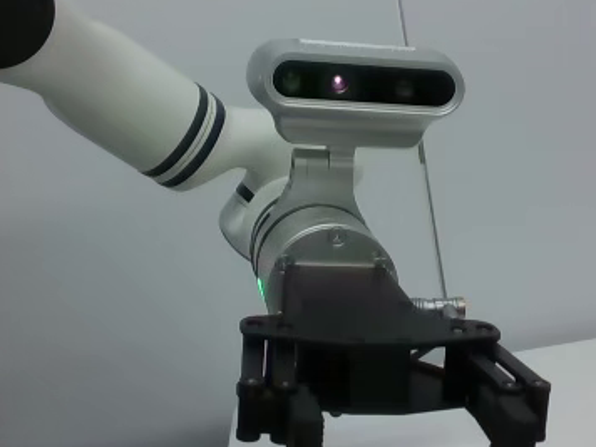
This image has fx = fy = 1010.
Q1. How far back from the lens is the point at (107,303) in mm? Reply in plain English.
A1. I'd estimate 840 millimetres.

Q2. Next, the distance between the point at (107,389) and the point at (506,143). Report lengths in mm. Reply in plain English.
A2. I'd say 388 millimetres.

Q3. Find the depth of the point at (107,389). Report lengths in mm. Reply in plain English.
A3. About 851 millimetres from the camera.

